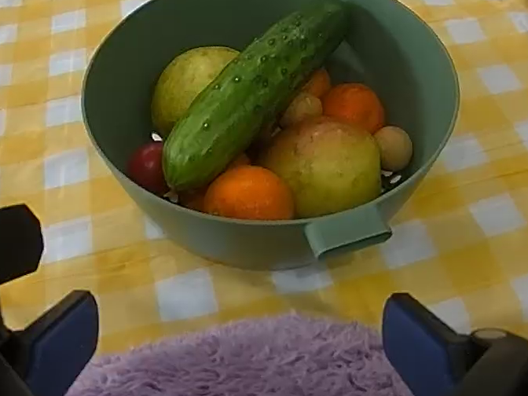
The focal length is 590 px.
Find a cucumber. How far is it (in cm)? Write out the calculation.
Location: (251, 97)
Edge pixels: (225, 65), (279, 116)
Apparent size = √((279 - 225)² + (116 - 65)²) = 74 px
Physical size ≈ 3.7 cm
Distance = focal length · physical size / apparent size = 590 · 3.7 / 74 = 29.5 cm
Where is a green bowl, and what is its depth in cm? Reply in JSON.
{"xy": [416, 42], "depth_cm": 34.6}
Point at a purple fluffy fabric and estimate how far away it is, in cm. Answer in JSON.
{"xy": [243, 380], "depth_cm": 18.4}
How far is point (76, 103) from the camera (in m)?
0.417
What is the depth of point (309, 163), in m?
0.293
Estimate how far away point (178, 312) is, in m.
0.306
